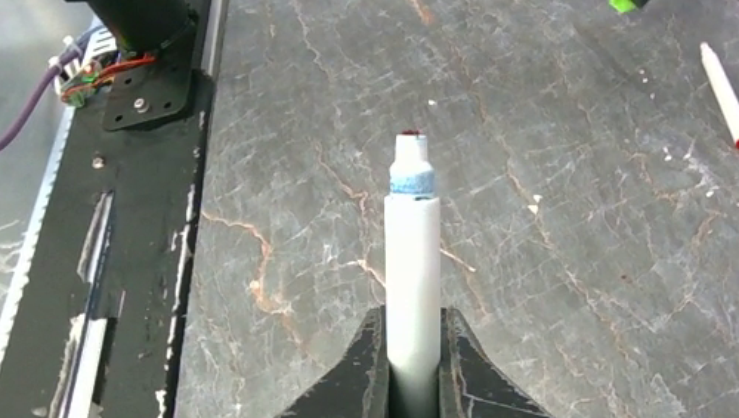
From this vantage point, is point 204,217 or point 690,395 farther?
point 204,217

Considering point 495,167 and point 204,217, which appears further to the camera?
point 204,217

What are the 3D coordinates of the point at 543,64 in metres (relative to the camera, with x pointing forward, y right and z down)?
(0.409, 0.112, -0.093)

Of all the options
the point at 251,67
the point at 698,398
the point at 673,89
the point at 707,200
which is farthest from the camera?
the point at 251,67

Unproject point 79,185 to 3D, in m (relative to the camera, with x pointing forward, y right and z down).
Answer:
(0.474, -0.205, -0.016)

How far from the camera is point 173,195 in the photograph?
1.451 feet

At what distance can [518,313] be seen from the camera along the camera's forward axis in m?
0.315

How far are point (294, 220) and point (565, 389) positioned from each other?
19.2 cm

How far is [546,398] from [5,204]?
41.2 cm

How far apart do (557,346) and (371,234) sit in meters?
0.127

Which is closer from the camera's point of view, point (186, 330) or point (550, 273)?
point (550, 273)

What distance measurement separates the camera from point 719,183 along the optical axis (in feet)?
1.053

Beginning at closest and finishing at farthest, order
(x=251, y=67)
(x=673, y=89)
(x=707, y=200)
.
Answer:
(x=707, y=200), (x=673, y=89), (x=251, y=67)

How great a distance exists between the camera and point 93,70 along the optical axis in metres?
0.545

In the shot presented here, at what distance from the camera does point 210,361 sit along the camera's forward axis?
0.357 m

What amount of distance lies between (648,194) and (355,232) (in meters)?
0.165

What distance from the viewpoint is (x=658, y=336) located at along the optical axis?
0.286m

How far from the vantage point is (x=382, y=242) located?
36.8 centimetres

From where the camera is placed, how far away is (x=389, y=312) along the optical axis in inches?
4.21

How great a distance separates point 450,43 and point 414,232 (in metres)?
0.369

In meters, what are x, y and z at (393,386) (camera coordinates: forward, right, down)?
(0.095, 0.004, 0.027)

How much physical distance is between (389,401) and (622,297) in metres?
0.246

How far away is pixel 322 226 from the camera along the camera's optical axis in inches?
15.28
